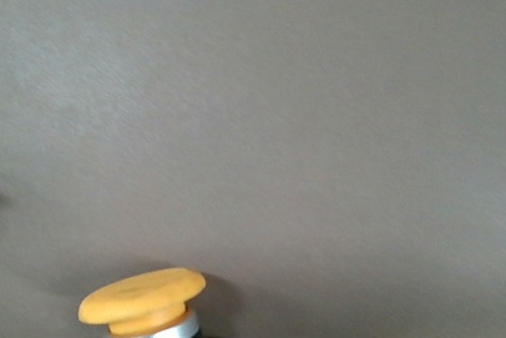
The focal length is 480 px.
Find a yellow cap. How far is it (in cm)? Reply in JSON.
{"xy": [141, 306], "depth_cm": 13.6}
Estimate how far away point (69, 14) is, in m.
0.17
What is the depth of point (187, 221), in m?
0.17
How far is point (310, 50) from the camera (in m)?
0.16
